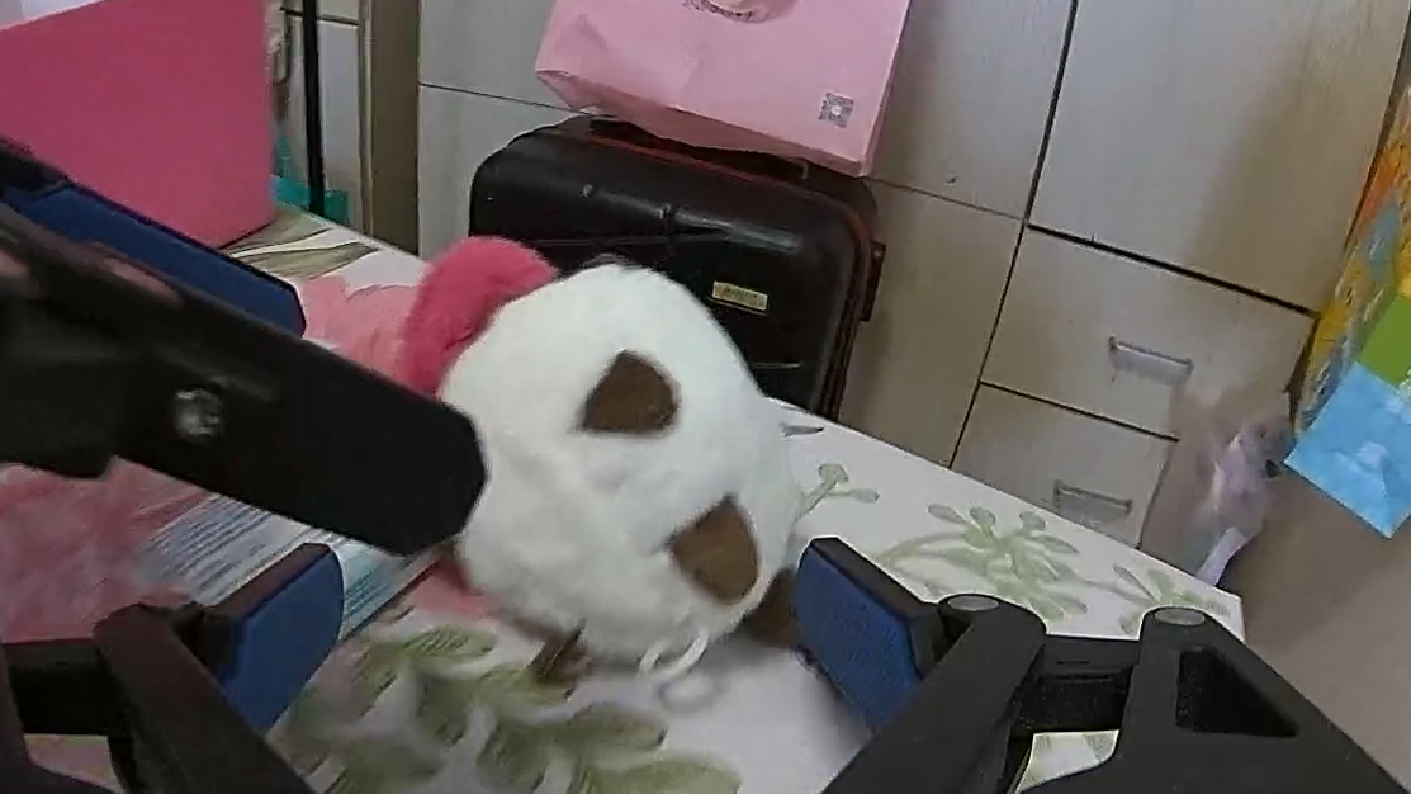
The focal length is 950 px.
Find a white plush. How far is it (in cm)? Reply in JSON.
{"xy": [619, 450], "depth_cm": 17.6}
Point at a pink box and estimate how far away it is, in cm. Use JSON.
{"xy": [112, 83], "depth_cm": 27.9}
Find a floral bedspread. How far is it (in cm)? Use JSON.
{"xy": [555, 729], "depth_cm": 18.6}
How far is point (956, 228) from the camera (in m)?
0.896
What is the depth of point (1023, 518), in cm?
25.7
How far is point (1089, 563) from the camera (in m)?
0.241
